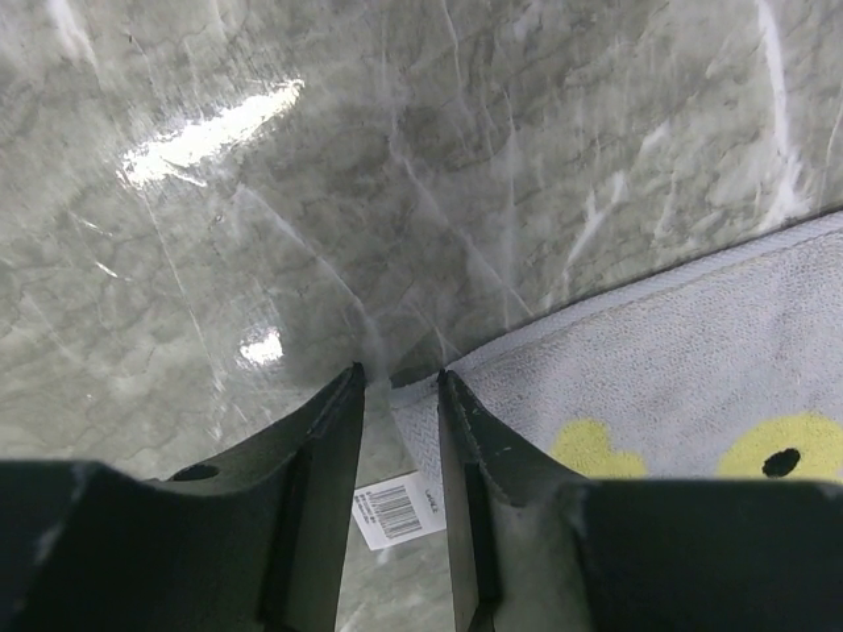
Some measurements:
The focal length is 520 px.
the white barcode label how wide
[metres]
0.028 m

